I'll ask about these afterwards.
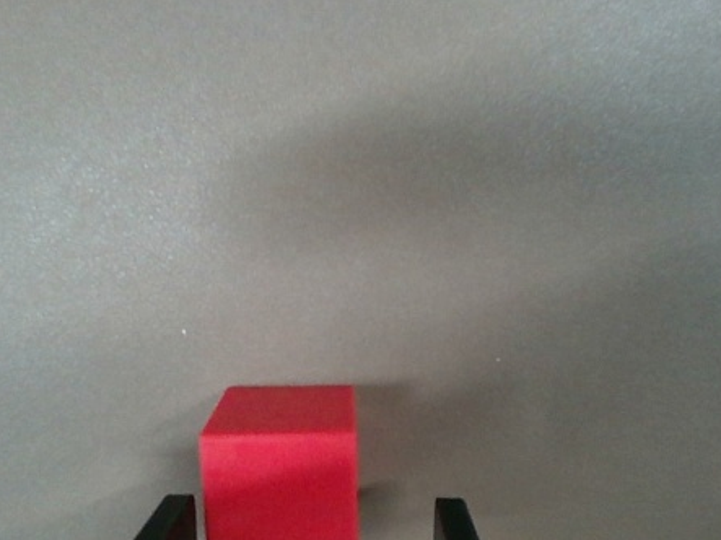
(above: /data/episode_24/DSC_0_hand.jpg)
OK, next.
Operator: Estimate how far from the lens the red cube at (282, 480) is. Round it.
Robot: 5 inches
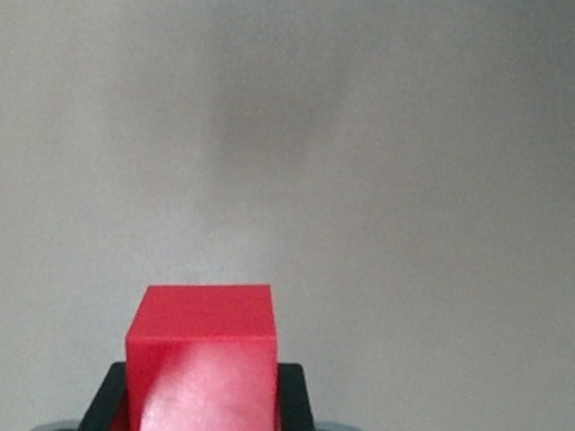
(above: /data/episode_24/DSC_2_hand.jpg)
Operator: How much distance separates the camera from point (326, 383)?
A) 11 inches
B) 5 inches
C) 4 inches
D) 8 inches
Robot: A
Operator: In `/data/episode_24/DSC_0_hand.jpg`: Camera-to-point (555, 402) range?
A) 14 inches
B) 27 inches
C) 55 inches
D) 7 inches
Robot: D
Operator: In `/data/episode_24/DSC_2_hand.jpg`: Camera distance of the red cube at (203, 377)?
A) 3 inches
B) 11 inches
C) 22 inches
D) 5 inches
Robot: D
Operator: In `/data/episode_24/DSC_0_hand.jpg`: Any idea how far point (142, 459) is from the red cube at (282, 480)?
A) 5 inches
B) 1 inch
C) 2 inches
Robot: C
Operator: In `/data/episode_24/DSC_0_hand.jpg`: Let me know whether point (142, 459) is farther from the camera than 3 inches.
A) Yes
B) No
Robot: A
